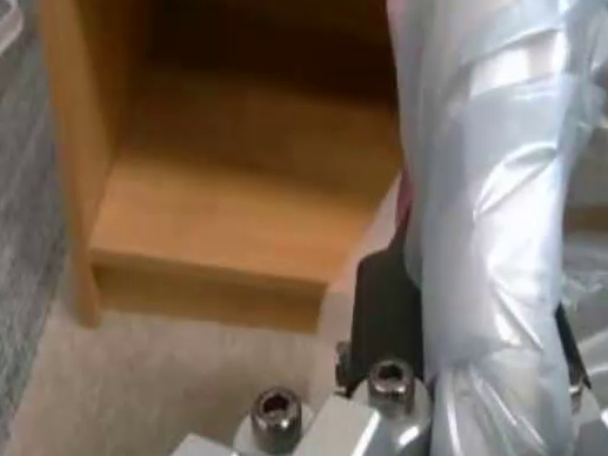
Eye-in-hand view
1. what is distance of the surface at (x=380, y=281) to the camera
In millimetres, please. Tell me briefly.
Looking through the camera, the surface at (x=380, y=281) is about 122 millimetres away.
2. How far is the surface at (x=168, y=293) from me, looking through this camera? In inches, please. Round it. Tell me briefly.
The surface at (x=168, y=293) lies at roughly 19 inches from the camera.
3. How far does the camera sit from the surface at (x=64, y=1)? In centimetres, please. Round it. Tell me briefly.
In this image, the depth of the surface at (x=64, y=1) is roughly 35 centimetres.
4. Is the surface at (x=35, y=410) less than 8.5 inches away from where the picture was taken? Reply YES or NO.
NO
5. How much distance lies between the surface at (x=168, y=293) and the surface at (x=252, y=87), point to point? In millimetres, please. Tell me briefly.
From the surface at (x=168, y=293) to the surface at (x=252, y=87) it is 185 millimetres.
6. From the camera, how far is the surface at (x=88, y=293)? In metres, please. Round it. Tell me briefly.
The distance from the camera to the surface at (x=88, y=293) is 0.48 metres.
